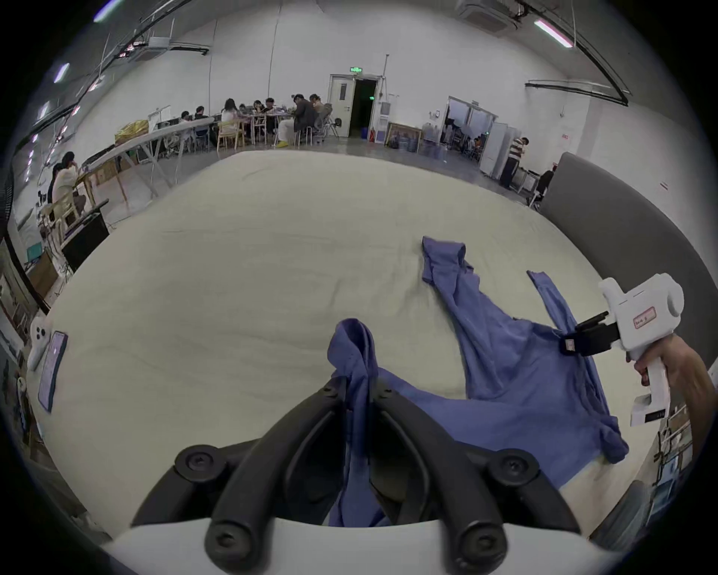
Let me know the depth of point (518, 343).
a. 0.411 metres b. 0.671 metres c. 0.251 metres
c. 0.251 metres
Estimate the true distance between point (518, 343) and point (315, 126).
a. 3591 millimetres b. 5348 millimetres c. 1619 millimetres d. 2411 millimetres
b. 5348 millimetres
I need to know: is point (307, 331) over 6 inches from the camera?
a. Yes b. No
a. Yes
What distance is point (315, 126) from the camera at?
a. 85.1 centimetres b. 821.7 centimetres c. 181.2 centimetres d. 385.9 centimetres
d. 385.9 centimetres
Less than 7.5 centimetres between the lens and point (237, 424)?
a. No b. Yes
a. No
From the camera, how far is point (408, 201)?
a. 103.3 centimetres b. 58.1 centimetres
b. 58.1 centimetres
